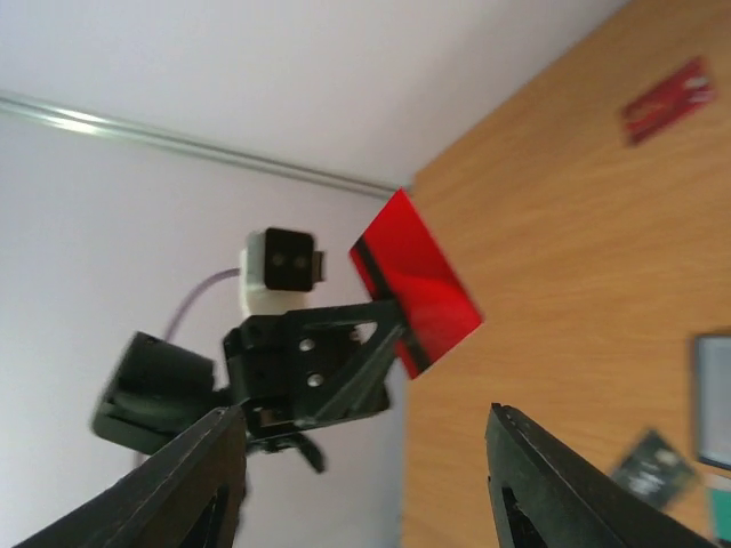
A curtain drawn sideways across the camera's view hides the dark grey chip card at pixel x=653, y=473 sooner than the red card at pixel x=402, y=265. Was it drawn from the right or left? right
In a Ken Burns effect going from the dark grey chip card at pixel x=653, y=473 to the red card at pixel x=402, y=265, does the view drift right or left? left
